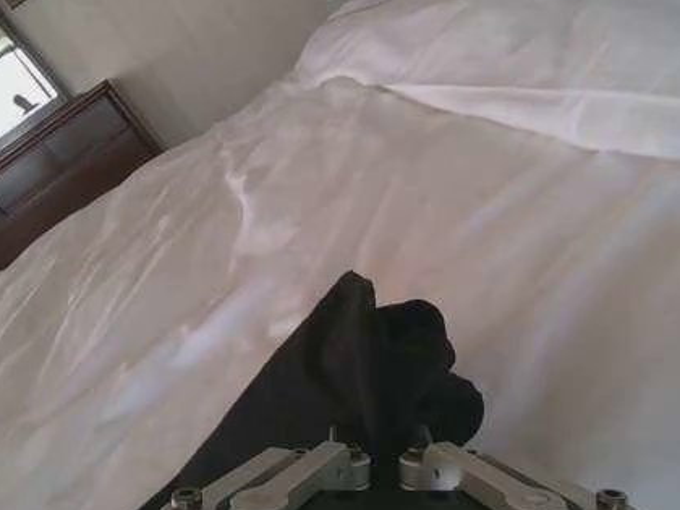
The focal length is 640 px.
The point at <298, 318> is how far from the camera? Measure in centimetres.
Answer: 44.8 cm
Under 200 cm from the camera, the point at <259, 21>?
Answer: No
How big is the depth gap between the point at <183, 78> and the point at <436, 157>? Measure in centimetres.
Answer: 293.4 cm
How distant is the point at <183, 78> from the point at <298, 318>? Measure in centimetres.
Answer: 326.5 cm
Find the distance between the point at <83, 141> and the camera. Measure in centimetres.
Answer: 295.9 cm
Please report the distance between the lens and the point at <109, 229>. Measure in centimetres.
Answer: 117.3 cm
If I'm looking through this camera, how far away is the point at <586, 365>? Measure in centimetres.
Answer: 26.4 cm
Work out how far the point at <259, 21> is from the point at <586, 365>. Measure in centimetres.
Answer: 349.8 cm
